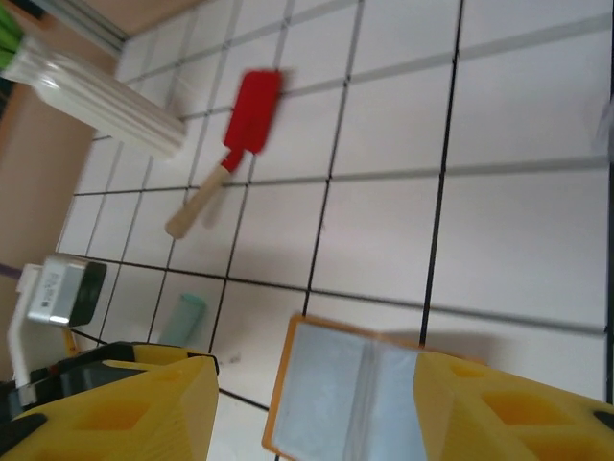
The lateral correction needed for the red spatula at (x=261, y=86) is to the left.
Projected onto the approach axis, the distance from the fingertips to the red spatula comes to 362 mm.
The gripper's vertical error to the red spatula, expressed in its own frame, is 33 mm up.
